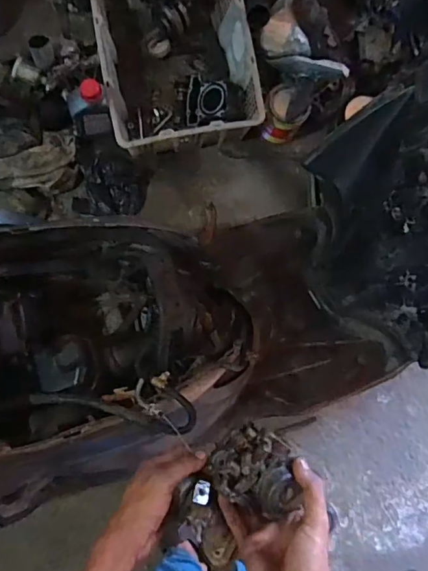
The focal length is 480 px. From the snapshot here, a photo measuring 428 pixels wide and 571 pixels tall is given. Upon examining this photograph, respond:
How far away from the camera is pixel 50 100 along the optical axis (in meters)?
1.199

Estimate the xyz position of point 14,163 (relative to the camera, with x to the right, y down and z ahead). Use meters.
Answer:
(-0.490, -0.300, 1.151)

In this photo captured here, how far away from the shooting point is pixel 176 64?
126.3cm

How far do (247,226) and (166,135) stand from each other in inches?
11.85

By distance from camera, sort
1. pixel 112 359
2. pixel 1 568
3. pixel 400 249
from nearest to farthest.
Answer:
pixel 112 359, pixel 400 249, pixel 1 568

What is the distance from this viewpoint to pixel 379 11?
4.304ft

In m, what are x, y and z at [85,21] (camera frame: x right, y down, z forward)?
(-0.355, -0.729, 1.301)

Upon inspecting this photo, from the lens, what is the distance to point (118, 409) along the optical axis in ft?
2.035

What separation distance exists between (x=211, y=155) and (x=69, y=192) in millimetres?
389

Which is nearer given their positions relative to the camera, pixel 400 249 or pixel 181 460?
pixel 181 460

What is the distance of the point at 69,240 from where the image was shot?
2.537ft

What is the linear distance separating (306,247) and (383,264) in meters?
0.248

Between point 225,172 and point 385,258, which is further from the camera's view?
point 225,172

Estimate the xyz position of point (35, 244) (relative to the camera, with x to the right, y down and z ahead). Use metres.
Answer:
(-0.278, -0.065, 0.735)

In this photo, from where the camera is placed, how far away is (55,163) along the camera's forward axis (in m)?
1.180

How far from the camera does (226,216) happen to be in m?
1.326

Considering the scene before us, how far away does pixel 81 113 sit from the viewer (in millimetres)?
1122

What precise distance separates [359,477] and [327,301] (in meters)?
0.525

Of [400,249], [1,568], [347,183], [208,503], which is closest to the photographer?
[208,503]

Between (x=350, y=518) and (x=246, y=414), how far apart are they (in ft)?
1.698

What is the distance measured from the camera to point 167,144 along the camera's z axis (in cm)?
124.7

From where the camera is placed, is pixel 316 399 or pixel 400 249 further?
pixel 316 399

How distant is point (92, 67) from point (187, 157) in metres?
0.328
